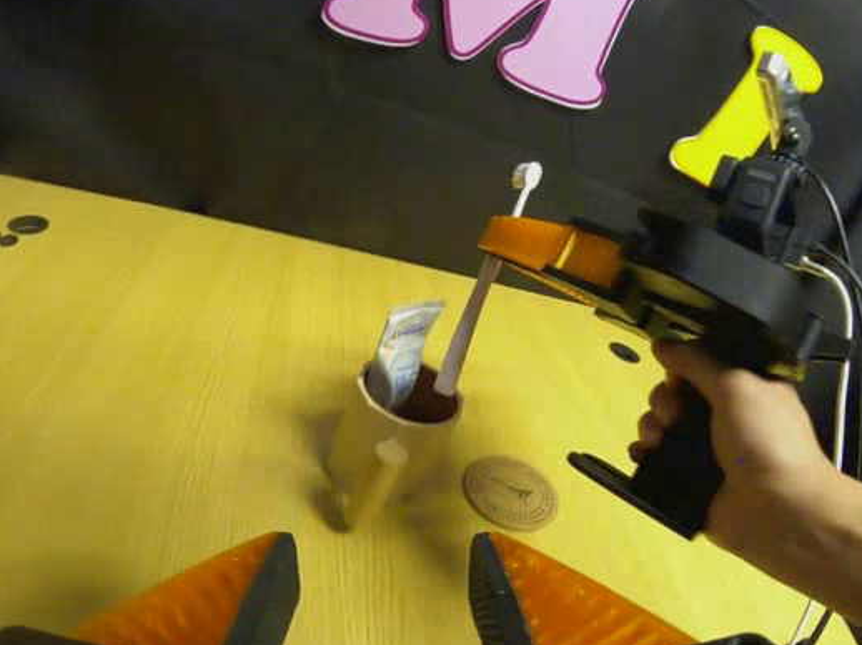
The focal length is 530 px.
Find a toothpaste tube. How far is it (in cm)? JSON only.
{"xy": [386, 379], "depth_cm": 35.4}
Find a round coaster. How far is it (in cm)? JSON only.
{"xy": [511, 496], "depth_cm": 41.6}
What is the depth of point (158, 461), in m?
0.334
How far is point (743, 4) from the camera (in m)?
0.466
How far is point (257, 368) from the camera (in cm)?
45.8
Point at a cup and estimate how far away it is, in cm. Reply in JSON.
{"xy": [378, 462], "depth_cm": 30.0}
